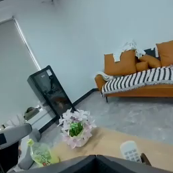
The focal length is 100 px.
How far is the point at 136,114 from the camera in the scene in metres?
1.15

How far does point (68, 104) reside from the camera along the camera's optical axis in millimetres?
1809

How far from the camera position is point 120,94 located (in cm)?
143.1

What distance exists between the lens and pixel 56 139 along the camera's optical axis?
58.98 inches

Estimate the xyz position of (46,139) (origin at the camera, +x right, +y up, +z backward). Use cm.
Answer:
(-74.7, -92.9, -163.3)

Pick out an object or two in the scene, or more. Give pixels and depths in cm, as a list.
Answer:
- white remote [131, 150]: 25.1 cm

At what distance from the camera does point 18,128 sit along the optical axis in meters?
0.16

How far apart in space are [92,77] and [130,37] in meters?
1.38

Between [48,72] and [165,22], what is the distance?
6.174ft

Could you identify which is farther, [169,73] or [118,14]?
[118,14]

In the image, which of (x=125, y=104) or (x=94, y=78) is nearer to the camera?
(x=125, y=104)

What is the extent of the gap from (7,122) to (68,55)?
1908 millimetres

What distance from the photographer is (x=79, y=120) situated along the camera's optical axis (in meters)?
0.49

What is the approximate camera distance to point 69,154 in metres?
0.49

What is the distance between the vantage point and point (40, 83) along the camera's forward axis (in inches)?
61.49

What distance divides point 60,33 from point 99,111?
6.644 feet

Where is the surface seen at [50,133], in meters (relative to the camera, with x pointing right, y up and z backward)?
(-0.716, -0.878, -1.755)

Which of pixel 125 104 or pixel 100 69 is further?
pixel 100 69
